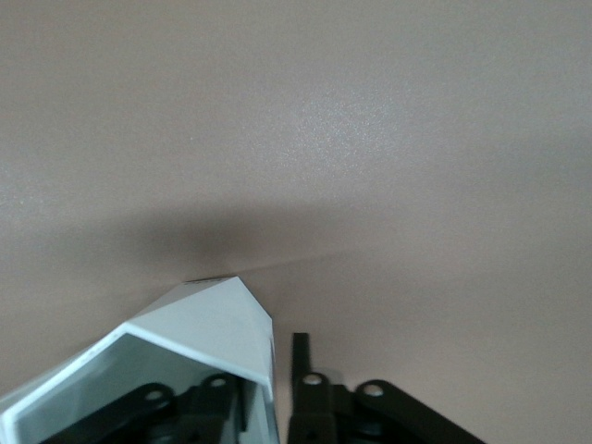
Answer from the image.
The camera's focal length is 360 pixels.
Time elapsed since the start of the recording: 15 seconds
> Now find how far the point located at column 208, row 323 is from the surface at column 448, row 114. Report lengths in cm.
15.8
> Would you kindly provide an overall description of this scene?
A white, angular, hollow object is at the lower left, with one black gripper finger inside its opening and another finger to its right. The remainder of the view is a plain, greyish-beige surface with a soft shadow and a faint sheen.
> What is the depth value of the surface at column 394, row 178 in cm?
19.2
> From the camera, how far is the surface at column 572, row 203 in cm?
19.6
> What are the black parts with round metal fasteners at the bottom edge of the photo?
They are the fingers of a gripper.
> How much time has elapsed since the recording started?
15 seconds
> I need to know: is the surface at column 448, row 114 nearer the camera than the point located at column 208, row 323 is? Answer yes or no.
no
